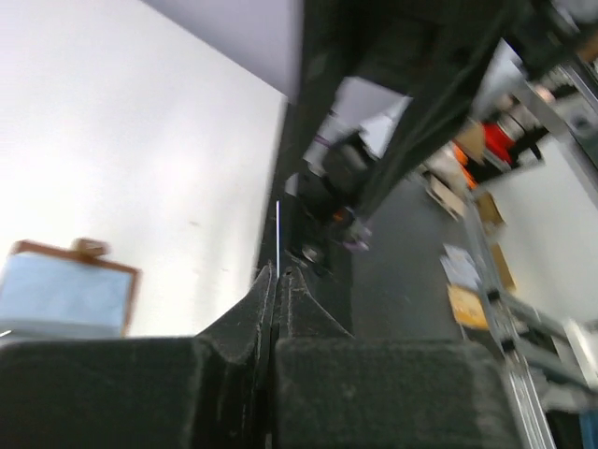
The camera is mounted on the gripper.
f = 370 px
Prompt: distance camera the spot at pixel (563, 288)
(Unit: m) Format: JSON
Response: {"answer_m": 2.072}

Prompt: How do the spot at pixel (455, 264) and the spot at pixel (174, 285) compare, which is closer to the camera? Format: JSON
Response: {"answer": "spot at pixel (174, 285)"}

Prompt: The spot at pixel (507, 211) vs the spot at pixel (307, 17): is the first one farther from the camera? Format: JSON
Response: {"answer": true}

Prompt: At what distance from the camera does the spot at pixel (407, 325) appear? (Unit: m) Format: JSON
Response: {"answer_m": 0.576}

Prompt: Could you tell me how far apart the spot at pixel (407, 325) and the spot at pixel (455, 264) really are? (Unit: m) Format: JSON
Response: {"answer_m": 0.259}

